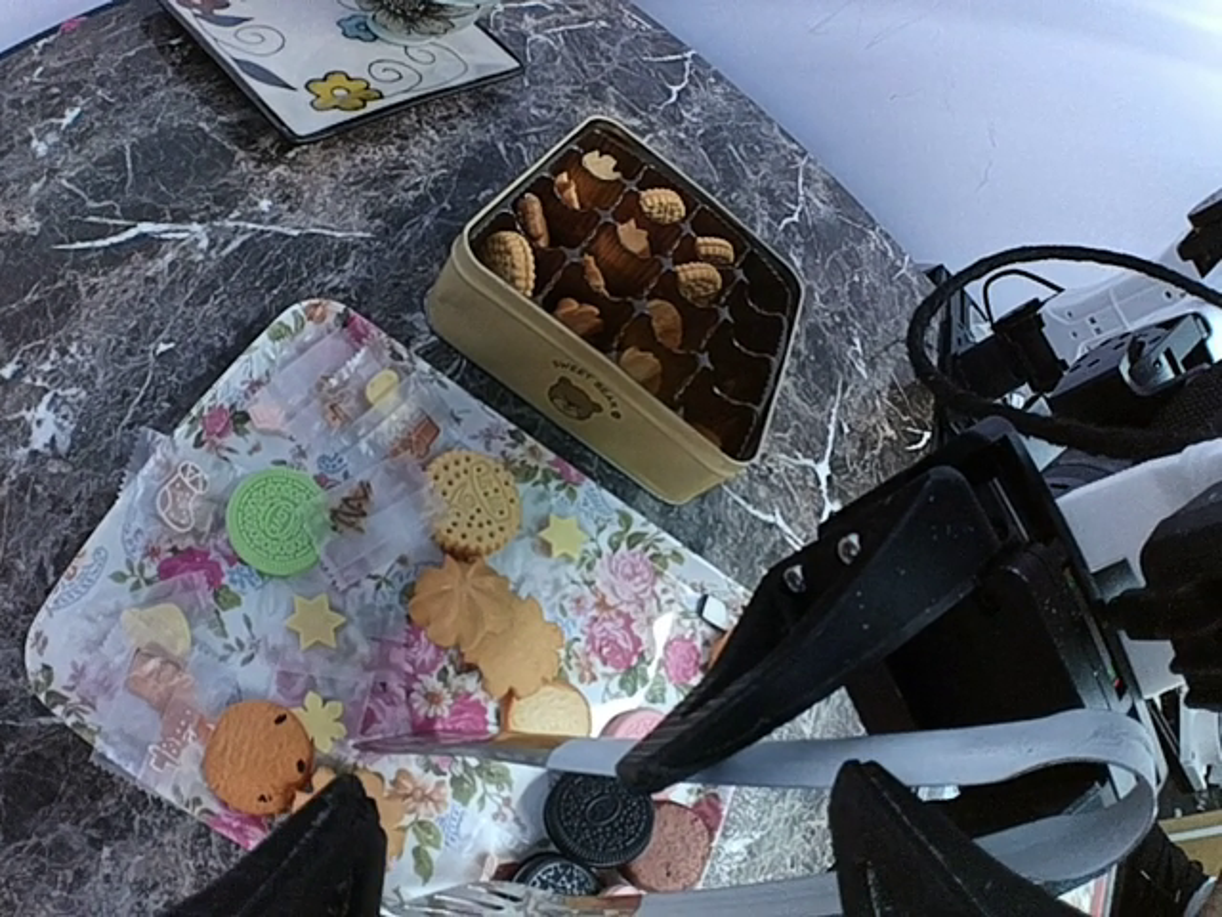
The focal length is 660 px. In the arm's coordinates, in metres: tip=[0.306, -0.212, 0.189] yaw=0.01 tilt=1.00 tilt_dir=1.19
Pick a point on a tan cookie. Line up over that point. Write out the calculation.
Tan cookie: at (260, 749)
Where the gripper would land: (381, 780)
Gap right in the image ~ -0.049 m
Gap up in the image ~ 0.006 m
Image right, in the arm's axes = (cos(yaw), sin(yaw)) = (cos(0.01), sin(0.01)) = (1.000, 0.010)
Image up, in the arm's axes = (-sin(yaw), cos(yaw)) = (-0.010, 1.000)
Move = gap right * image right + gap up * image up = -0.049 * (1.000, 0.010) + 0.006 * (-0.010, 1.000) = (-0.049, 0.006) m
Target = tip + move = (0.306, -0.212) + (-0.049, 0.006) = (0.257, -0.206) m
Distance to move = sqrt((-0.049)**2 + 0.006**2) = 0.049 m
Lined up to begin with (within 0.02 m)? 0.049 >= 0.02, so no
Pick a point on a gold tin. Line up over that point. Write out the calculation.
Gold tin: at (680, 434)
Where the gripper would land: (381, 780)
Gap right in the image ~ 0.114 m
Gap up in the image ~ 0.159 m
Image right, in the arm's axes = (cos(yaw), sin(yaw)) = (cos(0.01), sin(0.01)) = (1.000, 0.010)
Image up, in the arm's axes = (-sin(yaw), cos(yaw)) = (-0.010, 1.000)
Move = gap right * image right + gap up * image up = 0.114 * (1.000, 0.010) + 0.159 * (-0.010, 1.000) = (0.112, 0.160) m
Target = tip + move = (0.306, -0.212) + (0.112, 0.160) = (0.418, -0.052) m
Distance to move = sqrt(0.112**2 + 0.160**2) = 0.195 m
Lined up to begin with (within 0.02 m)? 0.195 >= 0.02, so no
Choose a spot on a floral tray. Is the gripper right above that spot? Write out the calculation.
Floral tray: at (312, 62)
Where the gripper would land: (381, 780)
Gap right in the image ~ -0.118 m
Gap up in the image ~ 0.387 m
Image right, in the arm's axes = (cos(yaw), sin(yaw)) = (cos(0.01), sin(0.01)) = (1.000, 0.010)
Image up, in the arm's axes = (-sin(yaw), cos(yaw)) = (-0.010, 1.000)
Move = gap right * image right + gap up * image up = -0.118 * (1.000, 0.010) + 0.387 * (-0.010, 1.000) = (-0.122, 0.386) m
Target = tip + move = (0.306, -0.212) + (-0.122, 0.386) = (0.184, 0.174) m
Distance to move = sqrt((-0.122)**2 + 0.386**2) = 0.405 m
Lined up (within 0.02 m)? 0.405 >= 0.02, so no
